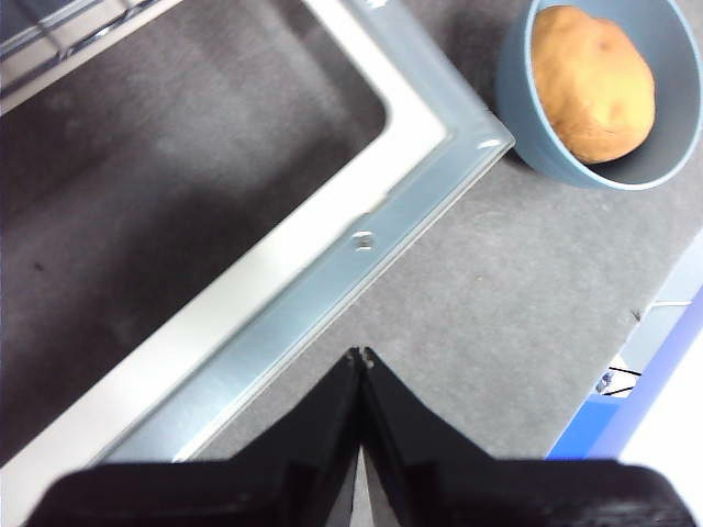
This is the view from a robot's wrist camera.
Prompt: Tell me the sideways offset of the bowl at [655, 24] relative to the end effector. (in centimetres)
Response: 16.4 centimeters to the right

Prompt: For the bowl at [655, 24], give the up-or-down offset from the gripper's boresight in the wrist image. (in centimetres)
Response: 9.9 centimeters up

Prompt: How far forward of the tool tip is the bowl at [655, 24], along the tool axis in centimetres?
Response: 20.3 centimeters

